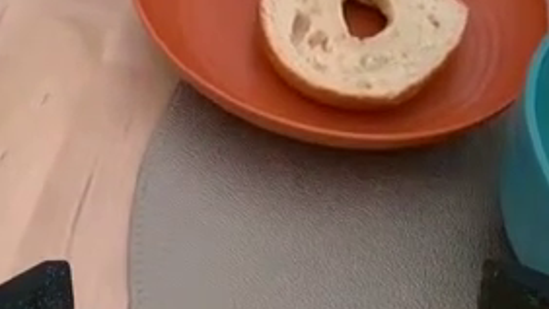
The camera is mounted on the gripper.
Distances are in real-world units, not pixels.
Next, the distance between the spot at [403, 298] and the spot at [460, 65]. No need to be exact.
12 cm.
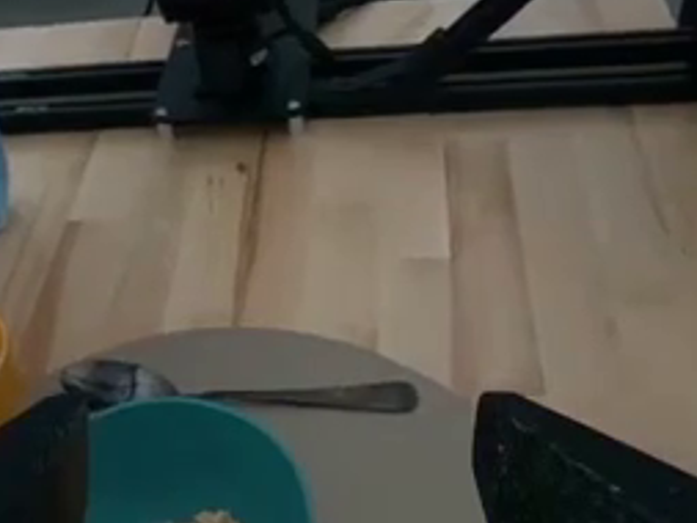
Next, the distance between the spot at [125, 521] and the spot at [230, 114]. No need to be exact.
37 cm.
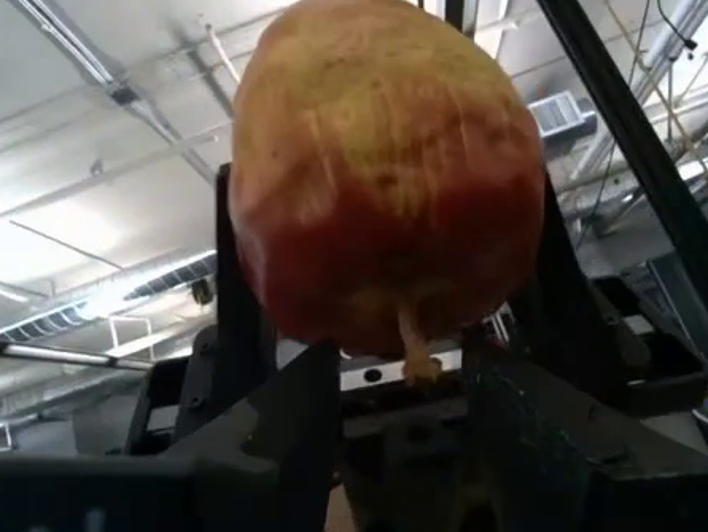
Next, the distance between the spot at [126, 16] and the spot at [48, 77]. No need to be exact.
53 cm.
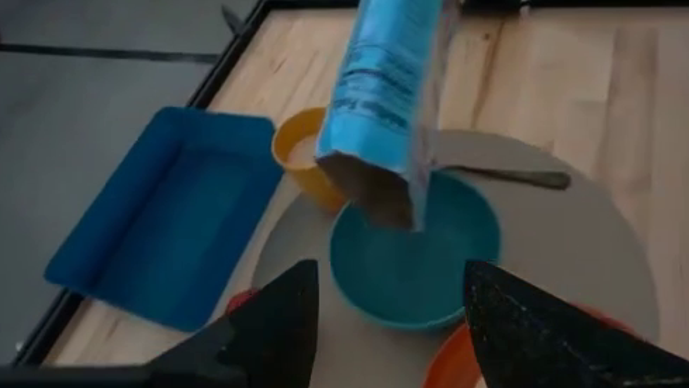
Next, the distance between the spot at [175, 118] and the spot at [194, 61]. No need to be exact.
194 cm.
